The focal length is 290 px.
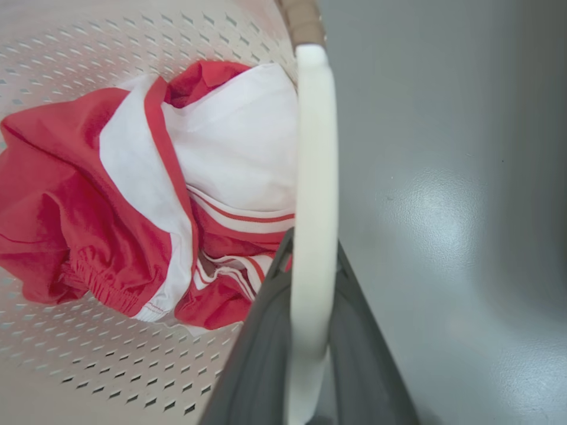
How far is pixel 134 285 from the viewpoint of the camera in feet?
0.66

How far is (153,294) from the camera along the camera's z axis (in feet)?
0.68

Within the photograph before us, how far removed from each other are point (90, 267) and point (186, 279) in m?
0.06

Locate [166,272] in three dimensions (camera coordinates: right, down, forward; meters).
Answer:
(-0.081, 0.042, 0.208)

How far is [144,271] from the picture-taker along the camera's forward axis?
207mm

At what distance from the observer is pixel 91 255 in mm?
196

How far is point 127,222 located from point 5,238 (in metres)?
0.08

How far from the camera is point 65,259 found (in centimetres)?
22.7

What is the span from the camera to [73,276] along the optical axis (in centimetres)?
23.1

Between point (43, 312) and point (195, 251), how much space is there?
0.506 feet

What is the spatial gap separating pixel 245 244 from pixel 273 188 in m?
0.05

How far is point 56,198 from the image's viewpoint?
18.5 cm

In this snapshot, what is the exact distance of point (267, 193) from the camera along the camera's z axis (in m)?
0.18

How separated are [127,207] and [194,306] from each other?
0.280ft

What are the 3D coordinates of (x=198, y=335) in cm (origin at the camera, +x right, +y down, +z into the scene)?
(-6.5, 9.4, 22.5)

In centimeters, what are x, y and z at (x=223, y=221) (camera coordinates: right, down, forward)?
(-3.8, 0.5, 18.8)

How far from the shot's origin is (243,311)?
0.698 feet

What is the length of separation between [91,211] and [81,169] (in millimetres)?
30
